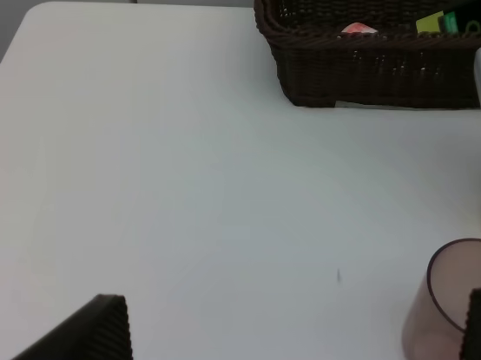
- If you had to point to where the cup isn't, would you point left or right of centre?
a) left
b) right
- a)
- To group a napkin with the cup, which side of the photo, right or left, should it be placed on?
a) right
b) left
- a)
